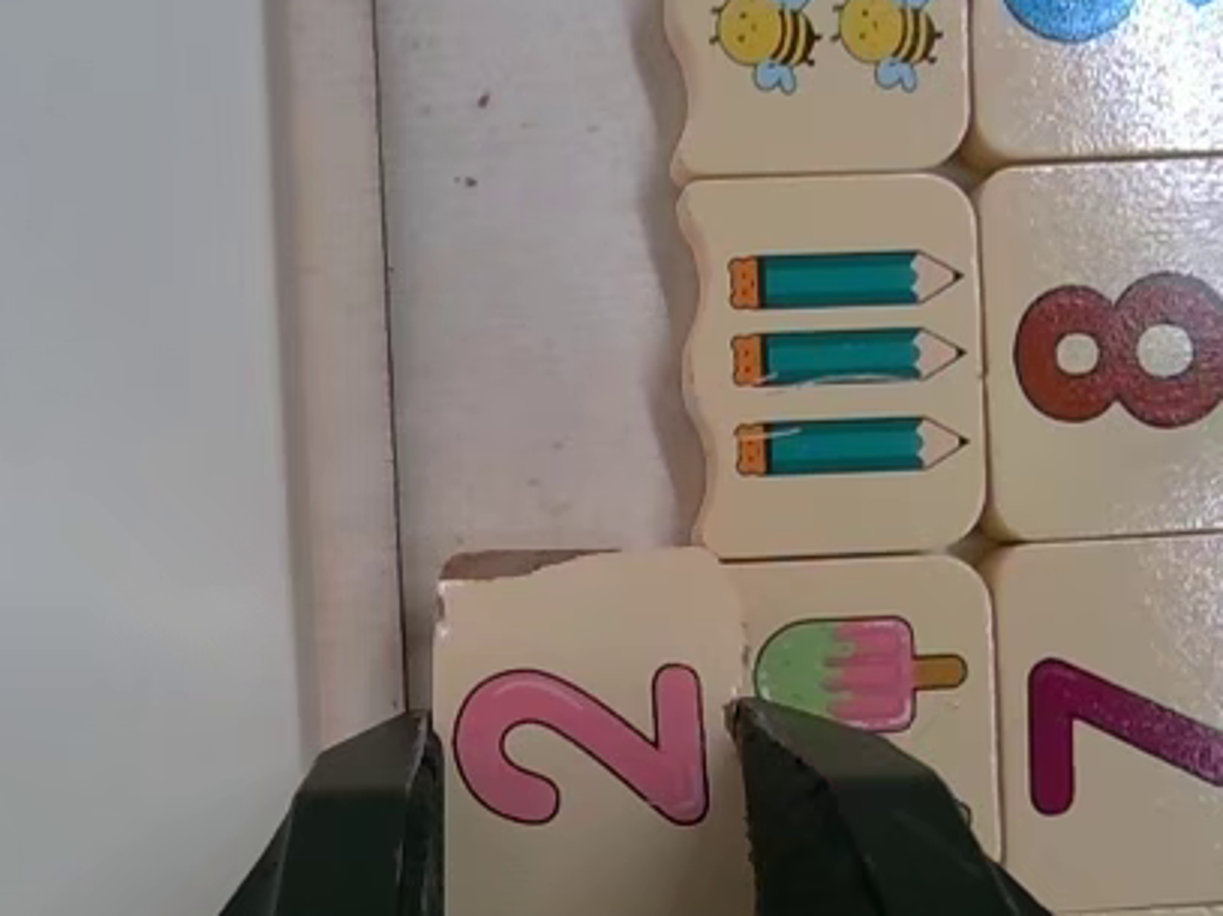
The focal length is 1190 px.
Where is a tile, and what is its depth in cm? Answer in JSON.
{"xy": [833, 394], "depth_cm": 11.0}
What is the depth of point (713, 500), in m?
0.11
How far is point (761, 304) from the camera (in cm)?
11.0
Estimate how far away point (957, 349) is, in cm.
11.0
